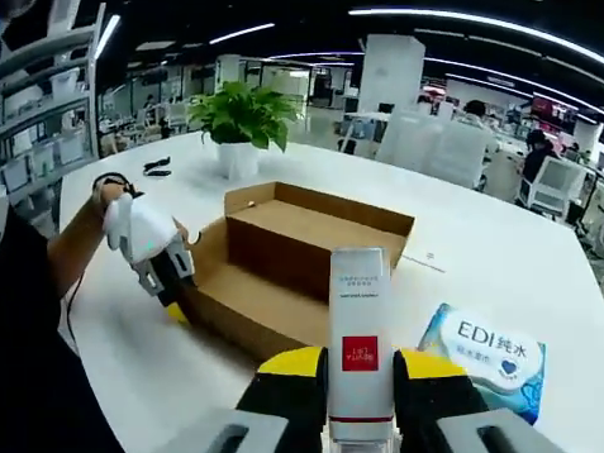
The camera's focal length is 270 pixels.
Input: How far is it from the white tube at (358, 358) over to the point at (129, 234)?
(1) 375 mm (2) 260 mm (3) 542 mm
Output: (2)
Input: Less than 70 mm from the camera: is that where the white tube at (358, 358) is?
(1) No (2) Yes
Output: (1)
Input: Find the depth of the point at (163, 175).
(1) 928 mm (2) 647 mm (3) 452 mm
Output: (1)
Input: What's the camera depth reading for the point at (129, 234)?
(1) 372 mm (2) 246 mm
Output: (2)
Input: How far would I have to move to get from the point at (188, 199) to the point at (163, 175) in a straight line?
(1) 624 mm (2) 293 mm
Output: (2)
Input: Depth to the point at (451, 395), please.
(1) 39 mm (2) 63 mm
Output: (2)
